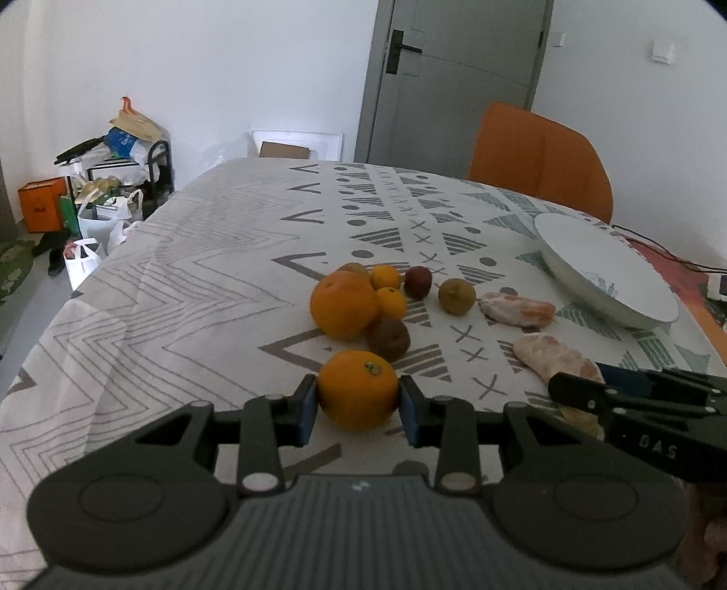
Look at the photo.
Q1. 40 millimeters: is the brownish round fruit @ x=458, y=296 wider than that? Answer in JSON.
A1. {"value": false}

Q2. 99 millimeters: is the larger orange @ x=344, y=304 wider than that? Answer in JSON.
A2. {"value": false}

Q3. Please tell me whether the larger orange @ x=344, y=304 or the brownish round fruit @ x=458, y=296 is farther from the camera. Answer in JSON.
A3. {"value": "brownish round fruit"}

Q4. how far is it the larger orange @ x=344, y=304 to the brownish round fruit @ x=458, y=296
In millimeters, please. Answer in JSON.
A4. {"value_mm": 90}

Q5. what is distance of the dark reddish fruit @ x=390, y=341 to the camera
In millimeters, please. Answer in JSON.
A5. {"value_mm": 193}

